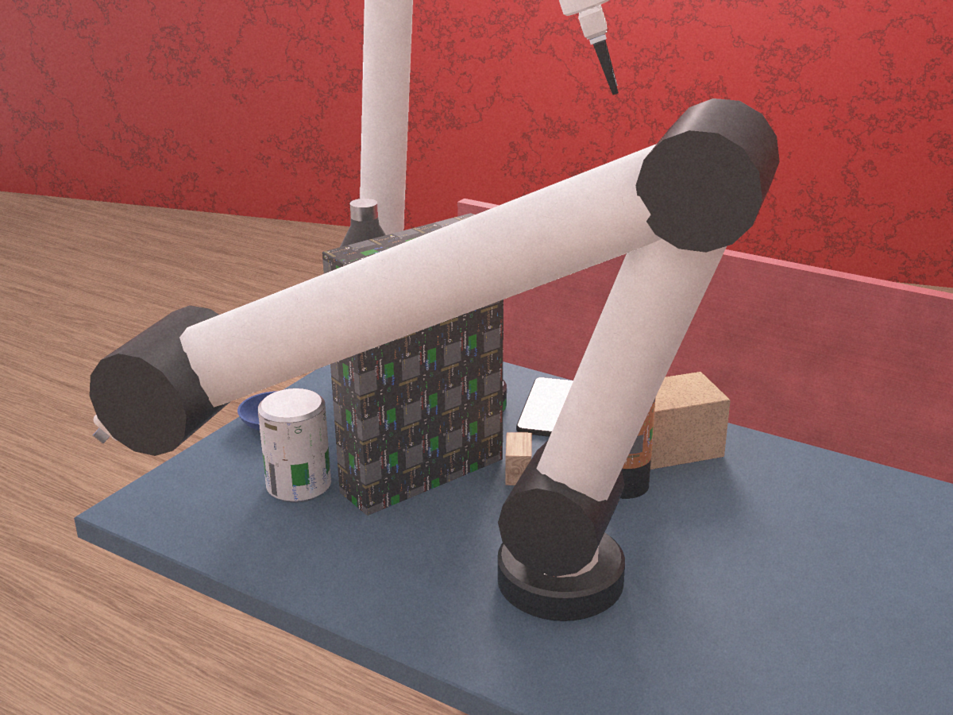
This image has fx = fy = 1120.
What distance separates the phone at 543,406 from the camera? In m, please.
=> around 1.44 meters
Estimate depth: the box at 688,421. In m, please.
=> around 1.31 meters
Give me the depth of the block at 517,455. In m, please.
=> around 1.28 meters
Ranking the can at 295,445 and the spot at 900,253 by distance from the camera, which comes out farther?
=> the spot at 900,253
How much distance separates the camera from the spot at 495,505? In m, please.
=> around 1.26 meters
